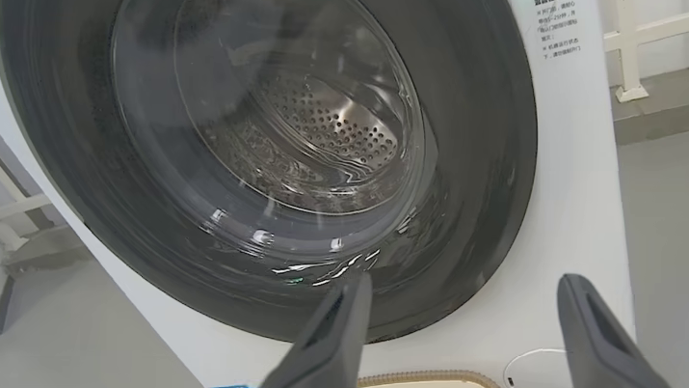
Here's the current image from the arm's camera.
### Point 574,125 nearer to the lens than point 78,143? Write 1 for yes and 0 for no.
1

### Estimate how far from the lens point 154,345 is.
110.3 centimeters.

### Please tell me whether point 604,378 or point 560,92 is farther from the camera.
Point 560,92.

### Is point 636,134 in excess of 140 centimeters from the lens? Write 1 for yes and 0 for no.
0

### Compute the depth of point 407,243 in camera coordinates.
46.2 centimeters.

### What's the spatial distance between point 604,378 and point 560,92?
33.2 centimeters.

